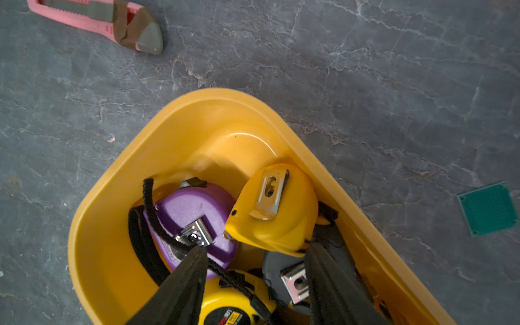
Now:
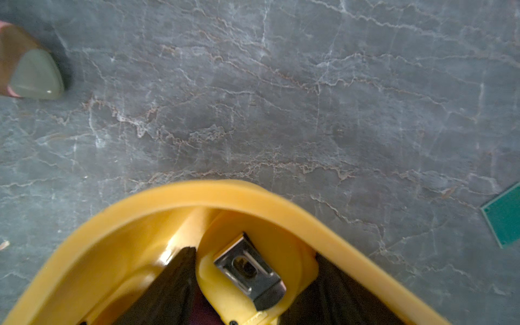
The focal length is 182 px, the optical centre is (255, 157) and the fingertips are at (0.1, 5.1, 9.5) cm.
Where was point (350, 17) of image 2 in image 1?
[363, 20]
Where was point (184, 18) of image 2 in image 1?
[241, 11]
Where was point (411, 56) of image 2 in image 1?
[412, 55]
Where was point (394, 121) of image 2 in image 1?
[387, 106]
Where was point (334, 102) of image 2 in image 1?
[338, 83]
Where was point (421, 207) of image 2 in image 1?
[398, 181]
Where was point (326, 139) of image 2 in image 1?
[326, 111]
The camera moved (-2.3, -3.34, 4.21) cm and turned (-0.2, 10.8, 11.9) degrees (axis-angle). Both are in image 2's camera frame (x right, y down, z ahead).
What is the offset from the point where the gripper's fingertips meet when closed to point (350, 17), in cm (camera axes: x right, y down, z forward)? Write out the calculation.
Same point in image 1: (363, 20)
Lens distortion: small
Corrected for the turn = (363, 20) rotated by (0.2, -10.8, -11.9) degrees = (294, 14)
Shift in x = 294 − 350 = -56 px
Pixels from centre = 294 − 255 = 39 px
Depth = (focal length × move right − pixels from centre × move ahead) ÷ shift = (182 × (-2.3) − 39 × 4.21) ÷ (-56) = (-418.6 − 164.19) ÷ (-56) = -582.79 ÷ (-56) = 10.4 cm
Right of the camera ≈ 5.4 cm
Down from the camera ≈ -7.4 cm
Offset = (right, down, depth) − fingertips = (5.4, -7.4, 10.4) − (0.1, 5.1, 9.5) = (5.3, -12.5, 0.9) cm
Between the fingers? no
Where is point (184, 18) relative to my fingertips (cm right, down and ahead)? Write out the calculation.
Same point in image 1: (241, 11)
Lens distortion: small, but non-square pixels can throw off triangulation
Depth by eye ≈ 10.5 cm
Right of the camera ≈ -4.1 cm
Down from the camera ≈ -7.5 cm
Offset = (right, down, depth) − fingertips = (-4.1, -7.5, 10.5) − (0.1, 5.1, 9.5) = (-4.2, -12.6, 1.0) cm
Between the fingers? no
